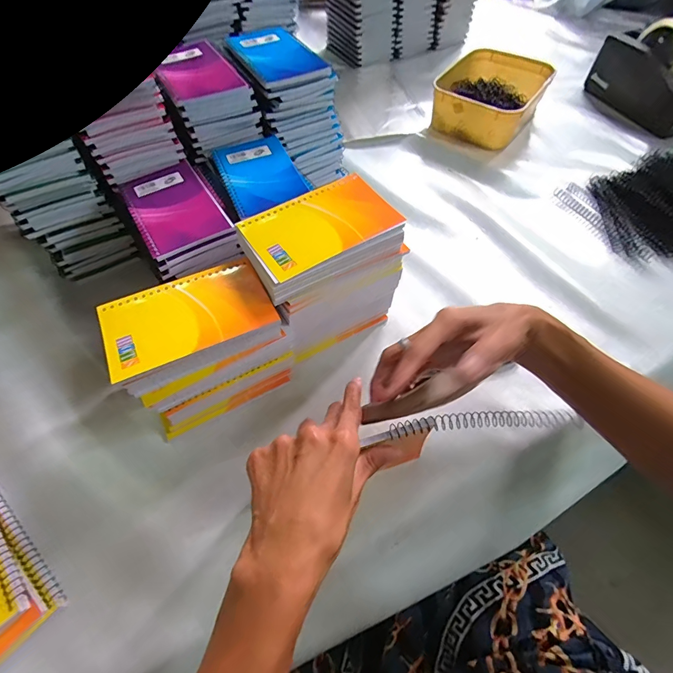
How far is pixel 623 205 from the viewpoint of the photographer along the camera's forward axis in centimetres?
55.4

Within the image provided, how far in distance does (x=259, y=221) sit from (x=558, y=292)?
1.228 ft

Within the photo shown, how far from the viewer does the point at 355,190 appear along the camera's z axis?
364 millimetres

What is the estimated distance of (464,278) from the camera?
19.68 inches

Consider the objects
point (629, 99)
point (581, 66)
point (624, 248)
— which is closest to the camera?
point (624, 248)

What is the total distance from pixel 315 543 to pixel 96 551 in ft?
0.72

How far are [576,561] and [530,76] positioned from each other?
1.29 metres

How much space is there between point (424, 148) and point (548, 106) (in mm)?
299

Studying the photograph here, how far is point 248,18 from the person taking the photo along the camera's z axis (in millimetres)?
602

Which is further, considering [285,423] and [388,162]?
[388,162]

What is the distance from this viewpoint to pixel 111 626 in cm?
29.1

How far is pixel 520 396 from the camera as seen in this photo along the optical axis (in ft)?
1.31

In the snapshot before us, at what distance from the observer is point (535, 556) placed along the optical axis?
1.406 feet

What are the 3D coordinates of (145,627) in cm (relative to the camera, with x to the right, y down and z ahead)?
(-14.5, 22.1, 29.2)

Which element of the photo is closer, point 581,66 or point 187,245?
point 187,245

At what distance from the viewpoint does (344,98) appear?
0.75m

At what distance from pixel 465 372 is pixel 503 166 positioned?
51.8cm

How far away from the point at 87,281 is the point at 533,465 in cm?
56.1

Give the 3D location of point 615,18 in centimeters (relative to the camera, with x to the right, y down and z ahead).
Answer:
(66.1, -75.3, 91.1)

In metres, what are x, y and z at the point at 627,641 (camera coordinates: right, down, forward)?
(0.807, 0.845, 1.067)

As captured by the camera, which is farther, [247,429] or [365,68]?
[365,68]

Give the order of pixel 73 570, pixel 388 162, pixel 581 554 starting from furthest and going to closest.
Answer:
pixel 581 554 > pixel 388 162 > pixel 73 570

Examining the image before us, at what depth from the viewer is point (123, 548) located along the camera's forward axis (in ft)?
1.04
